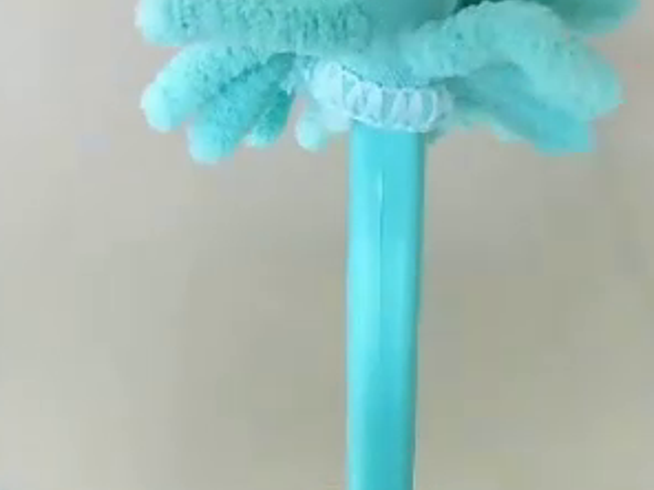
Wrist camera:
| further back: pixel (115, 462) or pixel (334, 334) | pixel (115, 462) |
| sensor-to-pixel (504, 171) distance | 14.4 inches |
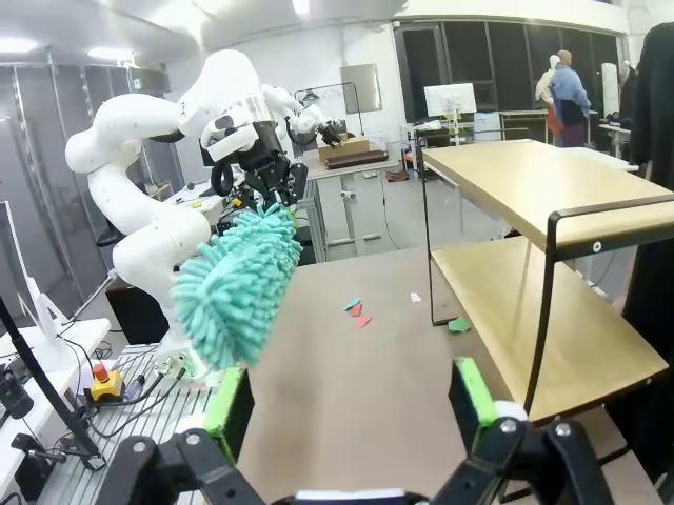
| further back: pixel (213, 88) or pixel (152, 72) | pixel (152, 72) |
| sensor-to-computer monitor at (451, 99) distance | 199.5 inches |
